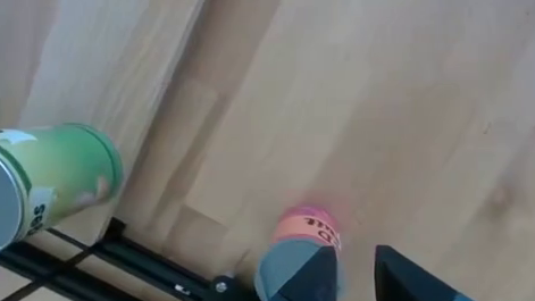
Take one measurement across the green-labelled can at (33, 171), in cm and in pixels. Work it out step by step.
Actual span ≈ 6.1 cm
Endpoints: (30, 129), (38, 230)
Apparent span = sqrt((38 - 30)^2 + (230 - 129)^2) = 101 px
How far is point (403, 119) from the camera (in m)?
0.316
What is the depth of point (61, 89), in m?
0.275
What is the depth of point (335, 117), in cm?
31.7
